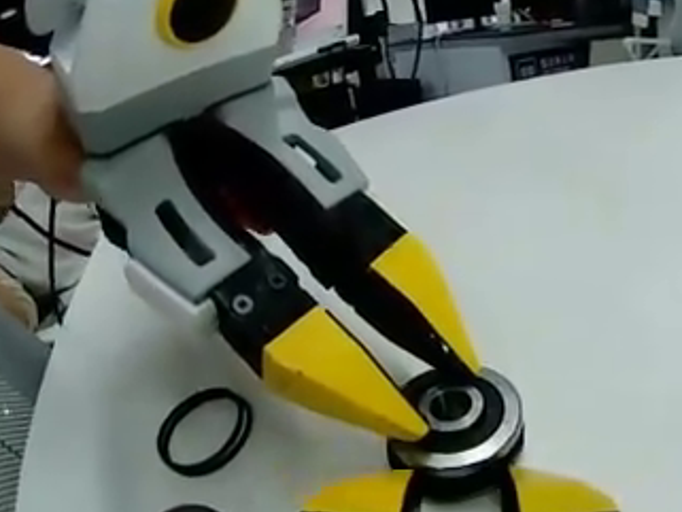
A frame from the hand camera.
what depth is the spot at (x=502, y=188) at
(a) 16.0 centimetres
(b) 30.0 centimetres
b

How far do you reckon the spot at (x=510, y=247) is from the spot at (x=219, y=1)?
(a) 32.4 centimetres
(b) 18.6 centimetres
(c) 56.5 centimetres
b

What's the difference between how far the spot at (x=510, y=247) is and how far the spot at (x=219, y=1) is from the camera?
(a) 1.4 centimetres
(b) 5.6 centimetres
(c) 11.1 centimetres
(d) 2.8 centimetres
c

Estimate how far from the lens the spot at (x=608, y=1) is.
(a) 183.8 centimetres
(b) 130.8 centimetres
(c) 93.1 centimetres
(d) 66.3 centimetres
a

From the viewpoint of this shot, is the spot at (x=634, y=451) under 7 centimetres away?
(a) No
(b) Yes
a

